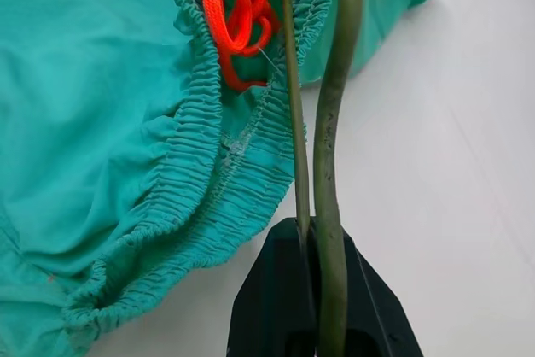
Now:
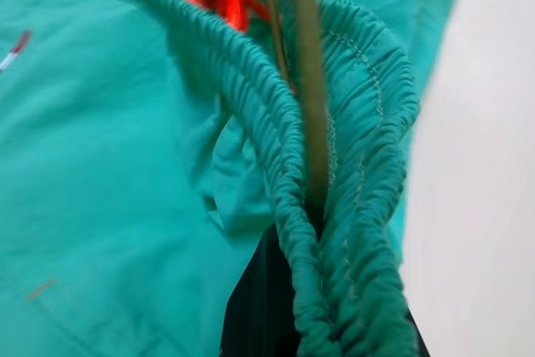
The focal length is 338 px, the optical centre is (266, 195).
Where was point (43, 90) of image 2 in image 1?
out of view
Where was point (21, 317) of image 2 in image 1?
out of view
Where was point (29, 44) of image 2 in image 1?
out of view
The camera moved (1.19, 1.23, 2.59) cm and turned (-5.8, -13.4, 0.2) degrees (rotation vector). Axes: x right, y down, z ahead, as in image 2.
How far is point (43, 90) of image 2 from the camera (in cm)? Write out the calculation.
Match in image 1: out of view, so can't triangulate
Depth by eye ≈ 15.4 cm
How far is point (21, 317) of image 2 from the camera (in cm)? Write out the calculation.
Match in image 1: out of view, so can't triangulate
Depth by eye ≈ 12.0 cm
